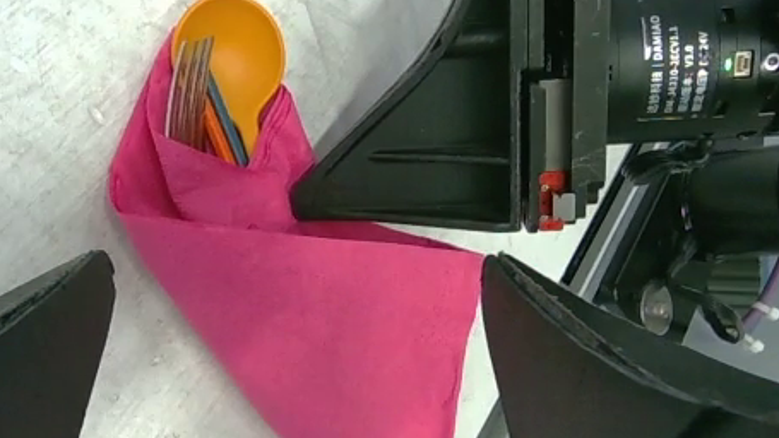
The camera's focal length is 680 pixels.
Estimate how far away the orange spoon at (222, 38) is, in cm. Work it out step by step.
Actual size ≈ 4.3 cm
Edges: (194, 3), (271, 98)
Size in pixels = √((271 − 194)² + (98 − 3)²) = 122 px
Depth = focal length × actual size / size in pixels = 680 × 4.3 / 122 = 24.0 cm
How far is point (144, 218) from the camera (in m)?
0.218
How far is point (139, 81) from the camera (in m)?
0.238
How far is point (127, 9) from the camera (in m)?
0.238
